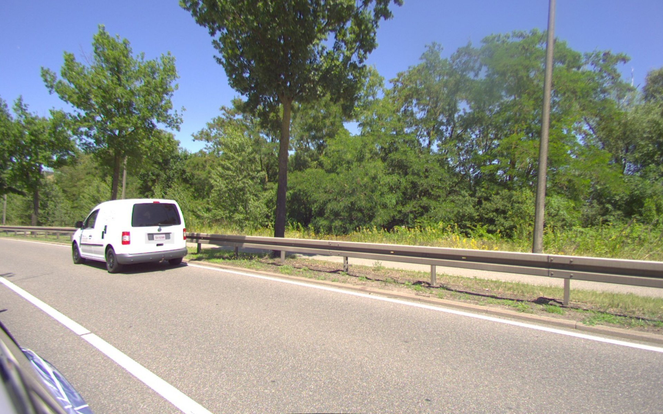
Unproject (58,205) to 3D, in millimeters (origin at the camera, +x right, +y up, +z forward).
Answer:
(-28250, 79, 36327)

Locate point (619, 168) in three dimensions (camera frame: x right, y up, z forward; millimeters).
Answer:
(14304, 1779, 16810)

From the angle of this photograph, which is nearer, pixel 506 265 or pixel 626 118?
pixel 506 265

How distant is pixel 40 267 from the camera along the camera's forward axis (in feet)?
32.0

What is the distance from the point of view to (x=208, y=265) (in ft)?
30.4

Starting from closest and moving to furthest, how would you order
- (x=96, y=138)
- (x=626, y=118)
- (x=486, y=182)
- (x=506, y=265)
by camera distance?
1. (x=506, y=265)
2. (x=96, y=138)
3. (x=486, y=182)
4. (x=626, y=118)

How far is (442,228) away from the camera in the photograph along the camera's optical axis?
15.6 metres

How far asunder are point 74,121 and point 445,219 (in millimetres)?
18517

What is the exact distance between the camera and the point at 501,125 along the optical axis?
66.3 ft

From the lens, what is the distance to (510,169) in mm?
17444

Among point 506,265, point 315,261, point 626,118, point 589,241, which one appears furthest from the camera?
point 626,118

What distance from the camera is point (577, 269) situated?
4498 mm

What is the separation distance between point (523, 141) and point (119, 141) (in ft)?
64.0

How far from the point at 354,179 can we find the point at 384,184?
1.70m

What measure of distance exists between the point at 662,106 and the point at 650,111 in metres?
0.63

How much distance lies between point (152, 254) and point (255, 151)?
2168 cm

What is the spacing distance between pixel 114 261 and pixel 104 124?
11633 millimetres

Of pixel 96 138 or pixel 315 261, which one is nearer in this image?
pixel 315 261

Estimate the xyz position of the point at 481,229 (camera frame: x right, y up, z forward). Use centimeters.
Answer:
(767, -116, 1707)

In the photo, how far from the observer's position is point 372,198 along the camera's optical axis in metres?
18.2

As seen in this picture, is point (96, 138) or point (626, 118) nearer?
point (96, 138)

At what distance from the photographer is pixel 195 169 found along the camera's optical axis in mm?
35415

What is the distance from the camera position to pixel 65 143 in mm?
23829
